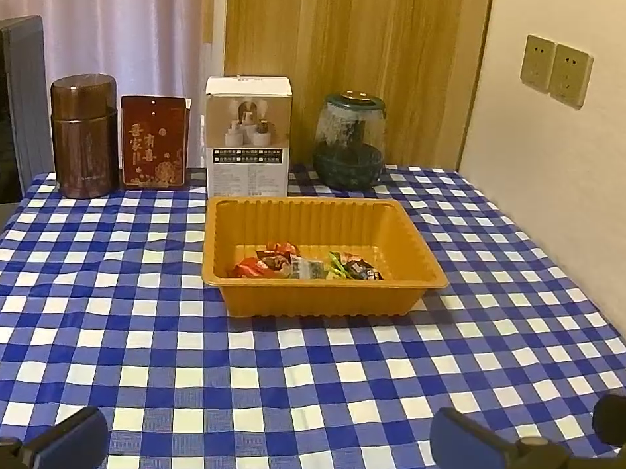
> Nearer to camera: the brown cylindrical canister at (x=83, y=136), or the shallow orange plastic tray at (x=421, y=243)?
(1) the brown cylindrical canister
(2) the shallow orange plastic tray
2
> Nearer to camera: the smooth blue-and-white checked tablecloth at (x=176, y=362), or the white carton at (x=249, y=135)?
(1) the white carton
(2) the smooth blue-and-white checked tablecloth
2
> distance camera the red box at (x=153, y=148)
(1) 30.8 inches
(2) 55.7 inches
1
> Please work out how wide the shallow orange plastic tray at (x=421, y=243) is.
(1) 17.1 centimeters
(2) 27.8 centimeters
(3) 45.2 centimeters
2
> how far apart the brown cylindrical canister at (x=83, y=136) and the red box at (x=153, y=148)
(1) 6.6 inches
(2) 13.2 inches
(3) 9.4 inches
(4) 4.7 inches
4
